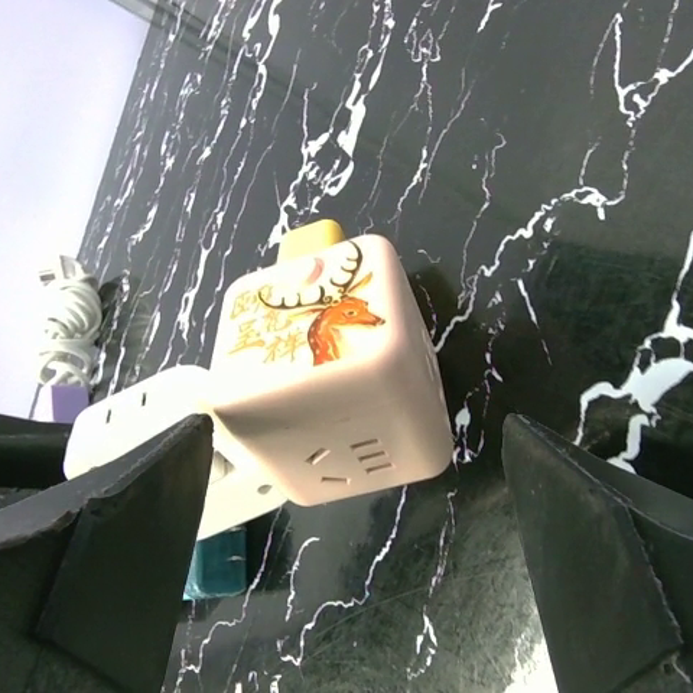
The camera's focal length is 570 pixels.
Question: Does nudging the white plug at (140,412) on its left side, as the camera sees it, move it farther or closer, relative to the yellow plug at (314,237)?
Answer: closer

Question: With x increasing toward the image's left edge, which of the white plug at (140,412) or the yellow plug at (314,237) has the smaller x?
Answer: the yellow plug

